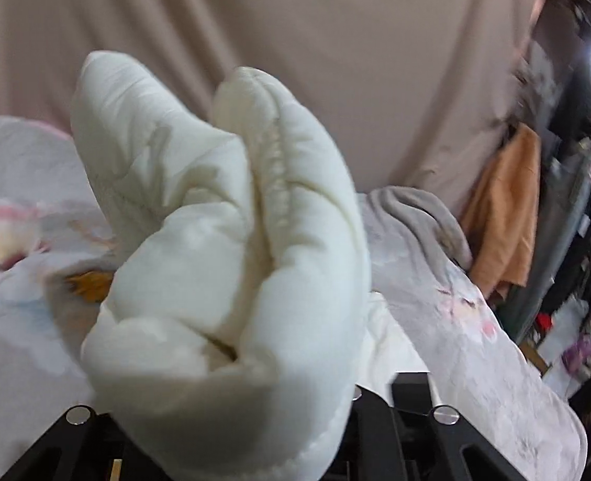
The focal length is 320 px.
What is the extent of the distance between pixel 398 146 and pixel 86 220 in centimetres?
74.2

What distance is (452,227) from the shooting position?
0.84 m

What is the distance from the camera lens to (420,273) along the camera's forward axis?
71.9 cm

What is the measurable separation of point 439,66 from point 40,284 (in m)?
0.90

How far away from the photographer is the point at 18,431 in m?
0.16

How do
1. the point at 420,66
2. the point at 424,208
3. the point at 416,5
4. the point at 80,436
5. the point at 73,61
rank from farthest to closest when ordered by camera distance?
the point at 424,208 > the point at 420,66 > the point at 416,5 > the point at 73,61 > the point at 80,436

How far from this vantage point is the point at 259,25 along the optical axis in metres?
0.47

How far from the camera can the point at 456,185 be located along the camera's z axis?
865mm

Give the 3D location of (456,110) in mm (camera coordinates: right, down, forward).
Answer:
(438, -346, 741)

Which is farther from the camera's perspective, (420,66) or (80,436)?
(420,66)

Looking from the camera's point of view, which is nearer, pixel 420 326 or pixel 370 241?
pixel 420 326

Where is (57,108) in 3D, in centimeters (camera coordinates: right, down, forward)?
(-43.4, -25.4, 44.5)

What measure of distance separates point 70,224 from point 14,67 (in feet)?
1.12

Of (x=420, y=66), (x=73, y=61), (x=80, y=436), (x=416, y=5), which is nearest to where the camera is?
(x=80, y=436)

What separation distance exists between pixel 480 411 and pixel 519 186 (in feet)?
2.27

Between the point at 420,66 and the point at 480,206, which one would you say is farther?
the point at 480,206

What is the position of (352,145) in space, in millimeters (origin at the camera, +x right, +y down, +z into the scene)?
(141, -228, 751)

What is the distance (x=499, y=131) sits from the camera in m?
0.86

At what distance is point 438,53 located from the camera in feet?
2.08

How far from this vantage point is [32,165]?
0.40 metres

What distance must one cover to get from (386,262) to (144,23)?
660 millimetres

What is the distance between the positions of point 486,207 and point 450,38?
493mm

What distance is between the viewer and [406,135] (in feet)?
2.58
